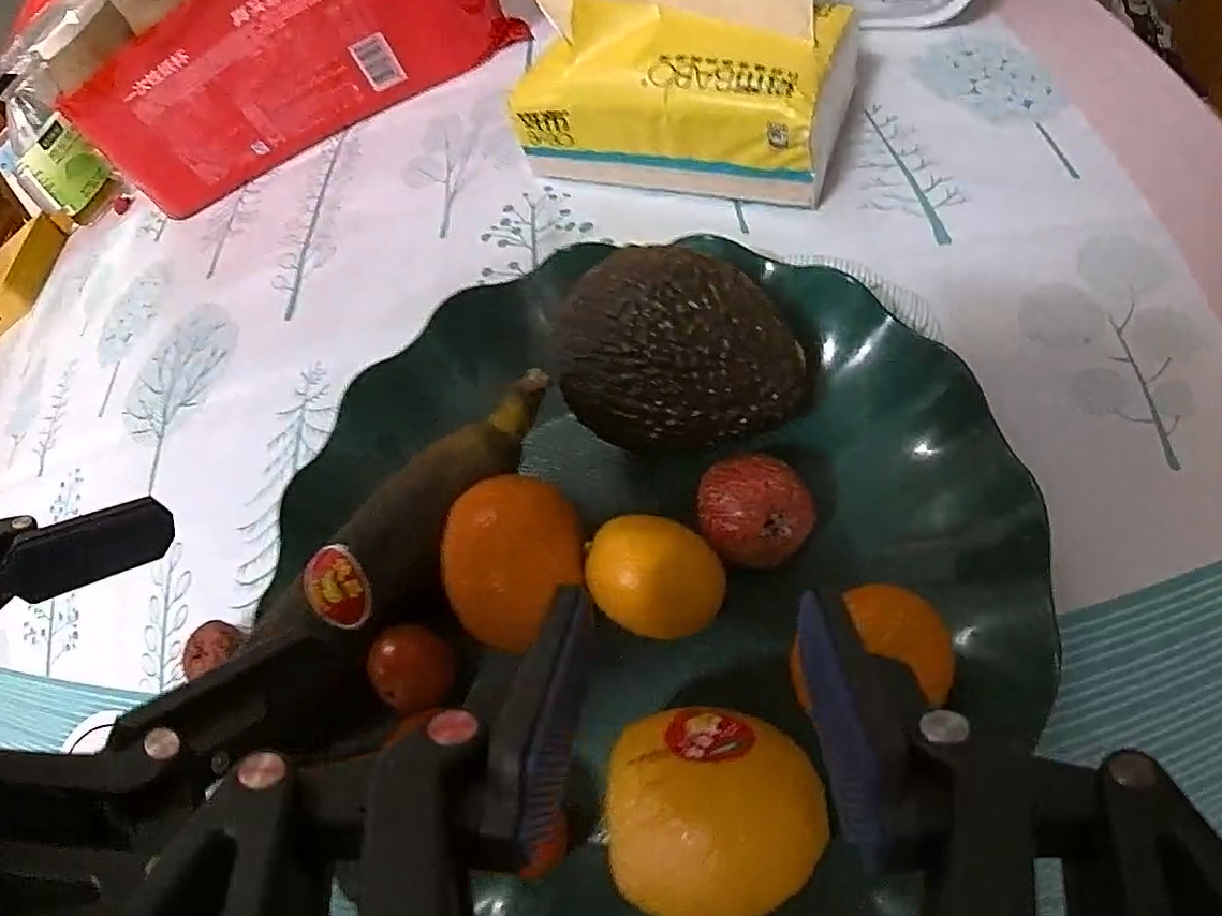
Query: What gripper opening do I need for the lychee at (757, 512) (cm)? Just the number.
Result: 2.9
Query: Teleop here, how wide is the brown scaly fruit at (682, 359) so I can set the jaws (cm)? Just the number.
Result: 6.3
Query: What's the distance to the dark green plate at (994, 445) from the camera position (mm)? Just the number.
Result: 170
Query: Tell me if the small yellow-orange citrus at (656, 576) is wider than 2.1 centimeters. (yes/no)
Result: Yes
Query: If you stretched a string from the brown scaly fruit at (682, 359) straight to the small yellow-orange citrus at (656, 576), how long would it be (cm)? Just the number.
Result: 5.4
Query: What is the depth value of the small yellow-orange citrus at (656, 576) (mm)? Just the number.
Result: 154
